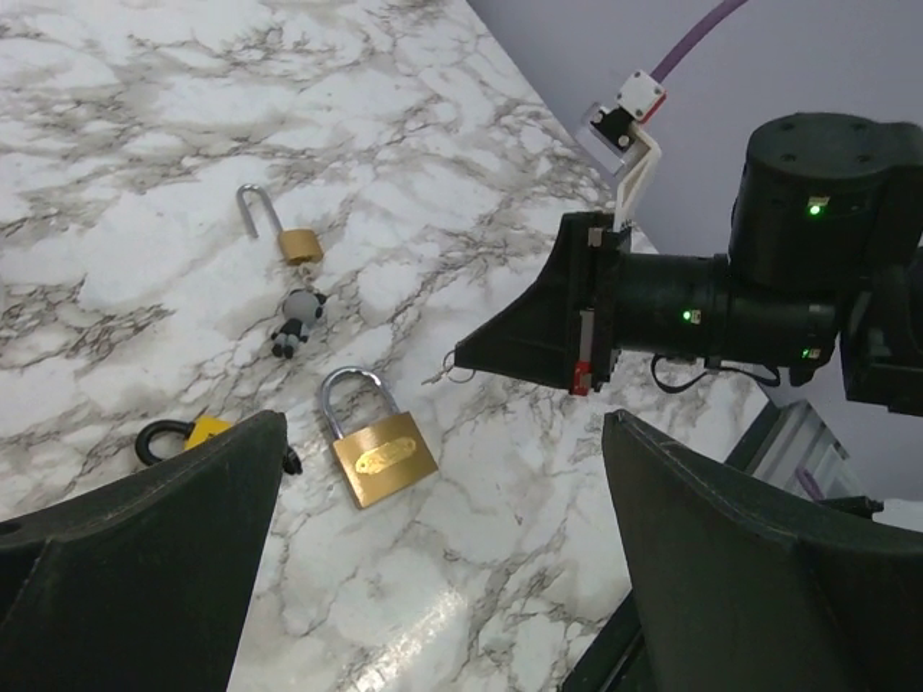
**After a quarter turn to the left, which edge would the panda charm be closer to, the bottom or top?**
bottom

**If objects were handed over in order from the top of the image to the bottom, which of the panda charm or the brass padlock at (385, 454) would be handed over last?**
the brass padlock

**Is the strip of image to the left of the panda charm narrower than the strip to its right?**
yes

